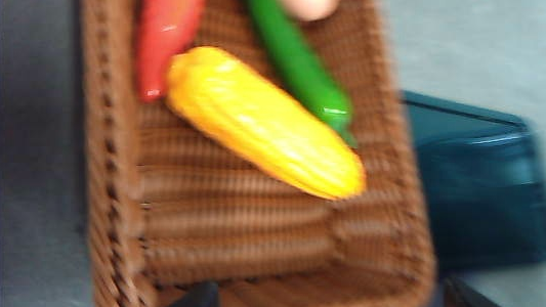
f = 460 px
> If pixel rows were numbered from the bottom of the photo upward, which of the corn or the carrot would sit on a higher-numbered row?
the carrot
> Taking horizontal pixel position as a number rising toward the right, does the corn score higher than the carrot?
yes
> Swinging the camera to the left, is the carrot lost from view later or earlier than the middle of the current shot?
later
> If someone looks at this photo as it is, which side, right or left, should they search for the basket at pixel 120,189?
left
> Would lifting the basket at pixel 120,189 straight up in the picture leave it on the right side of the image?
no
